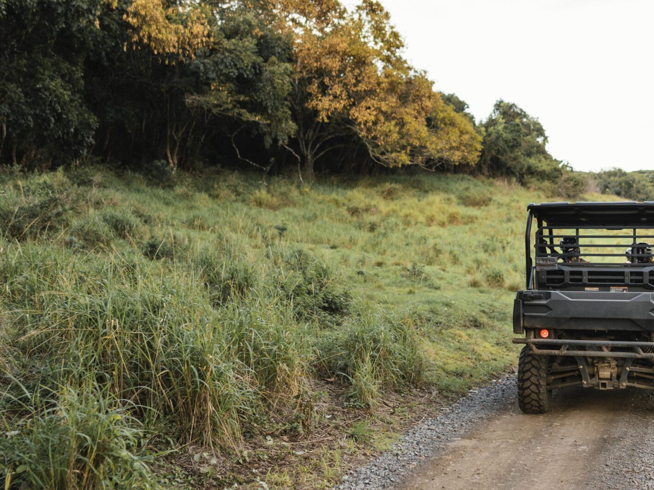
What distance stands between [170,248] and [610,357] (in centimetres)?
710

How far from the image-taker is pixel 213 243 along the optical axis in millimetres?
12166

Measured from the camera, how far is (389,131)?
2665 cm

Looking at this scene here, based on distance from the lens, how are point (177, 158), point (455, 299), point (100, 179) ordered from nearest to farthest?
point (455, 299) → point (100, 179) → point (177, 158)

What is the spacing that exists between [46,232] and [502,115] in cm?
4782

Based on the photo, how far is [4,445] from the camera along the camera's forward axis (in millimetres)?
4310

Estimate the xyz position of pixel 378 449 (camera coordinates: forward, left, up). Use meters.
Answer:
(5.85, -0.52, -1.91)

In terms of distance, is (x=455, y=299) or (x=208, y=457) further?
(x=455, y=299)

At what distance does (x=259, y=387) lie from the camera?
238 inches

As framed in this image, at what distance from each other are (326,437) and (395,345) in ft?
6.45

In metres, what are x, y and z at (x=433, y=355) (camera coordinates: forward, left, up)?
(9.01, -1.61, -1.63)

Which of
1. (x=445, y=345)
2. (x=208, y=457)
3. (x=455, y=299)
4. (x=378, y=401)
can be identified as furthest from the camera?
(x=455, y=299)

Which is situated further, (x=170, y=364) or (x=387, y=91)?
(x=387, y=91)

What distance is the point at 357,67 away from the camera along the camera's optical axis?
26.2 meters

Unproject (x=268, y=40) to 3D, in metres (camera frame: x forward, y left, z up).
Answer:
(24.84, 2.32, 8.47)

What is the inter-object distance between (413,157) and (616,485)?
89.6 feet

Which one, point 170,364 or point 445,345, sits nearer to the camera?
point 170,364

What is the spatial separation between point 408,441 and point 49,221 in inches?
293

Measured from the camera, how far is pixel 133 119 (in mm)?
23686

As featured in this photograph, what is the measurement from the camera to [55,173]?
55.0 ft

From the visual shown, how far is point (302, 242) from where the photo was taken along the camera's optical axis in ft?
57.6

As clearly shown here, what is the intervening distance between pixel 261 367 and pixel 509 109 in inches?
2021

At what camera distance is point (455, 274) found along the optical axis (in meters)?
16.2
